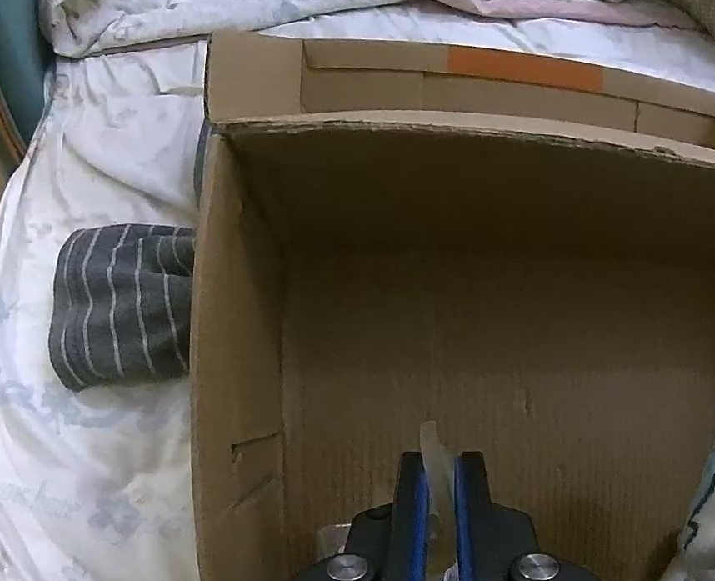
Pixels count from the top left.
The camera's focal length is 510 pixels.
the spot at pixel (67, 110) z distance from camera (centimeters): 39.4
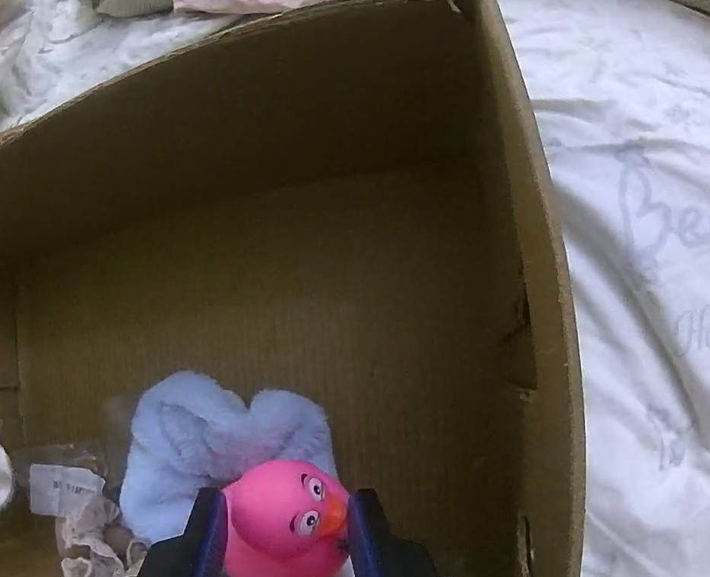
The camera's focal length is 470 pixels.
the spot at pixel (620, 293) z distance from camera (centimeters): 21.0
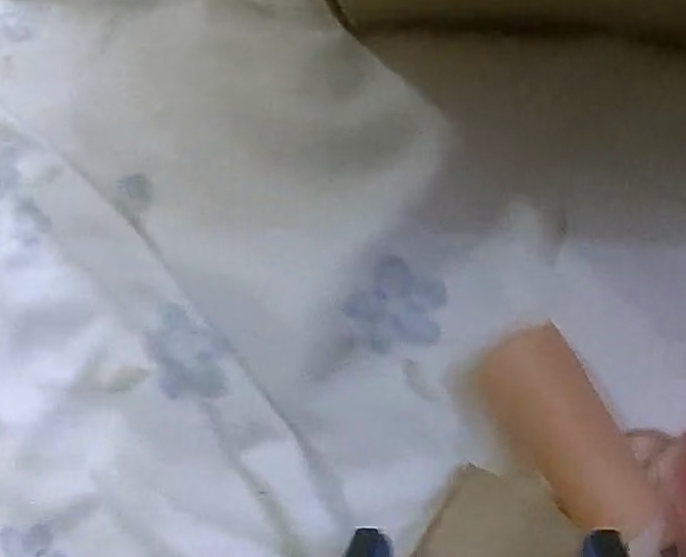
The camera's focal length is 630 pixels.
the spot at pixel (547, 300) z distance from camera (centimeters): 14.1
